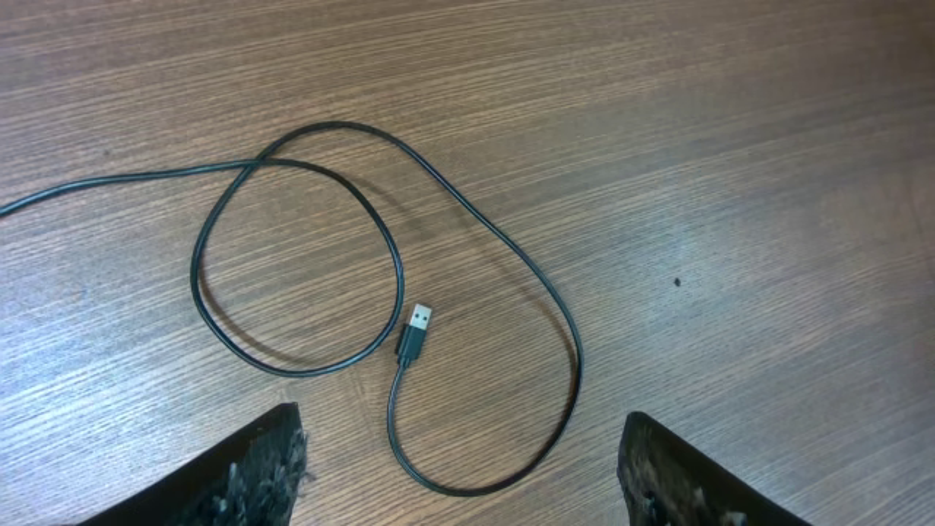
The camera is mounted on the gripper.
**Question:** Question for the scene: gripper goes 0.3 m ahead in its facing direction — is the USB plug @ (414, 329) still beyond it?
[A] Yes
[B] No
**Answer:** [B] No

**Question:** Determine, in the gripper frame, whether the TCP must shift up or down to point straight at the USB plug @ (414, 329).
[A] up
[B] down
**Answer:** [B] down

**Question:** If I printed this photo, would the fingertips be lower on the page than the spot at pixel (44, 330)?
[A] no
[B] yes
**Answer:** [B] yes

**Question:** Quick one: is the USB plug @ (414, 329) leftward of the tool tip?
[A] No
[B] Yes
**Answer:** [B] Yes

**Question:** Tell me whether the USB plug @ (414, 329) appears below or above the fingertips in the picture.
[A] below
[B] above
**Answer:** [B] above

